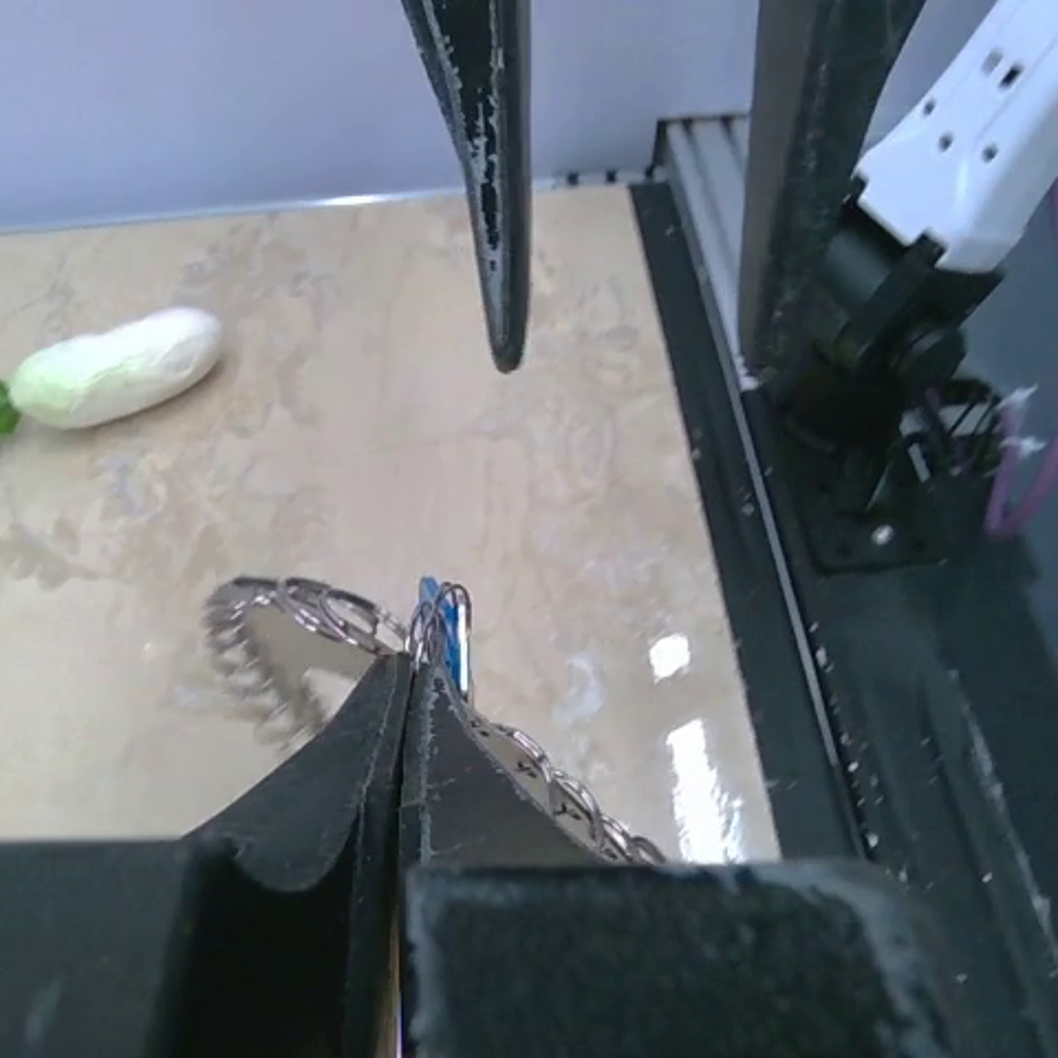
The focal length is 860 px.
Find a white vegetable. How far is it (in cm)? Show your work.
Position in the image: (89, 380)
Edge pixels: (13, 403), (220, 339)
Size in the image = √((220 − 13)² + (403 − 339)²) = 217 px
True size ≈ 12.6 cm
Distance = focal length × true size / size in the image = 860 × 12.6 / 217 = 49.9 cm
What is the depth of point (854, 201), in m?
0.387
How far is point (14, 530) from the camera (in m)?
0.508
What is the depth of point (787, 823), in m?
0.399
